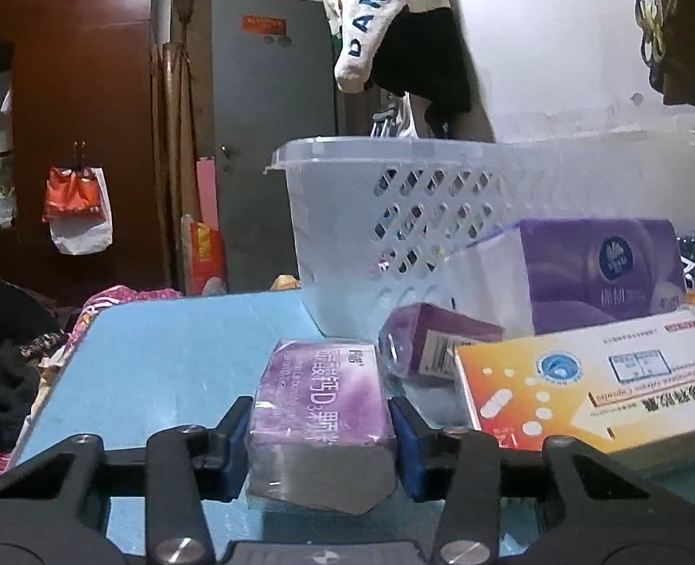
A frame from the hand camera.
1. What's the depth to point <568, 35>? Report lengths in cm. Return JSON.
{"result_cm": 102.4}
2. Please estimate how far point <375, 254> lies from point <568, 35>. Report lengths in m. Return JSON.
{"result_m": 1.100}
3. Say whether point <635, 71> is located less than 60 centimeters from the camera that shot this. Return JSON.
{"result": false}
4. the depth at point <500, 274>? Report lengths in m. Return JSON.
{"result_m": 0.229}
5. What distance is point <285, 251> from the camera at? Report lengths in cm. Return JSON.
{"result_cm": 283.4}
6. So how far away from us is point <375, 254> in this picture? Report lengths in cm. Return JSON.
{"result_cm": 30.0}
